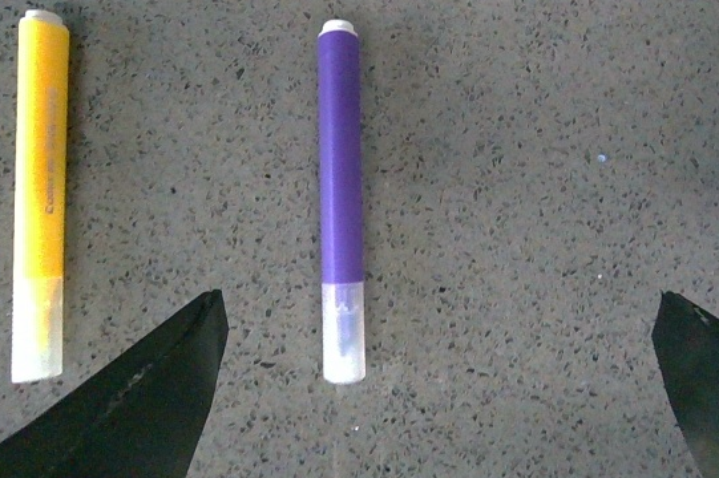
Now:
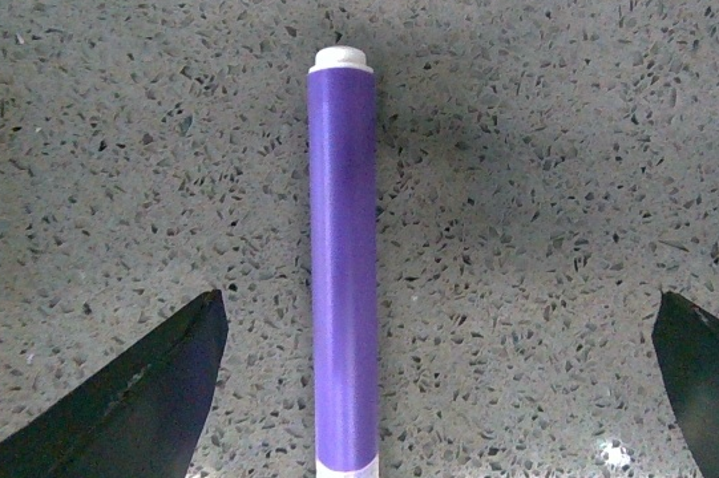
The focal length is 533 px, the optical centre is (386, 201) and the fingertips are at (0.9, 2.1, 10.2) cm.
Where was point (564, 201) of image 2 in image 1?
[484, 121]
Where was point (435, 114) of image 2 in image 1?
[398, 66]
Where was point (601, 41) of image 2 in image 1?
[504, 20]
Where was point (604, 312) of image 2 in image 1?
[514, 193]
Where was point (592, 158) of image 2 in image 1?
[501, 93]
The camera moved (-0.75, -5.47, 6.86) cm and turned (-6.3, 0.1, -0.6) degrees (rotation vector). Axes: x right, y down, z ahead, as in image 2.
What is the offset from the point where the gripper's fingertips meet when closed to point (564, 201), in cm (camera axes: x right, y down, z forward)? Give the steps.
Same point in image 1: (484, 121)
Lens distortion: small
With the camera's turn undone = (484, 121) rotated by (6.3, -0.1, 0.6) degrees = (486, 61)
Parallax in y = 61 - 201 = -140 px
Pixels from centre = 61 - 201 = -140 px
Depth = (focal length * move down - pixels from centre * move ahead) / parallax = (533 * (-5.47) - (-140) * 6.86) / (-140) = (-2915.51 - (-960.4)) / (-140) = -1955.11 / (-140) = 14.0 cm
Right of the camera = (x - centre x) * depth / focal length = (564 - 386) * 14.0 / 533 = 4.7 cm
Down from the camera = (y - centre y) * depth / focal length = (201 - 201) * 14.0 / 533 = 0.0 cm
Offset = (right, down, depth) - fingertips = (4.7, 0.0, 14.0) - (0.9, 2.1, 10.2) = (3.8, -2.1, 3.8) cm
Would the fingertips close on that exact spot? no
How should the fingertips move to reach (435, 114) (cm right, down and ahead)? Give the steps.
Same point in image 1: (398, 66)
Lens distortion: small
With the camera's turn undone = (398, 66) rotated by (6.3, -0.1, 0.6) degrees = (399, 2)
Parallax in y = 2 - 114 = -112 px
Pixels from centre = 2 - 201 = -199 px
Depth = (focal length * move down - pixels from centre * move ahead) / parallax = (533 * (-5.47) - (-199) * 6.86) / (-112) = (-2915.51 - (-1365.14)) / (-112) = -1550.37 / (-112) = 13.8 cm
Right of the camera = (x - centre x) * depth / focal length = (435 - 386) * 13.8 / 533 = 1.3 cm
Down from the camera = (y - centre y) * depth / focal length = (114 - 201) * 13.8 / 533 = -2.3 cm
Offset = (right, down, depth) - fingertips = (1.3, -2.3, 13.8) - (0.9, 2.1, 10.2) = (0.4, -4.4, 3.6) cm
Would the fingertips close on that exact spot? no
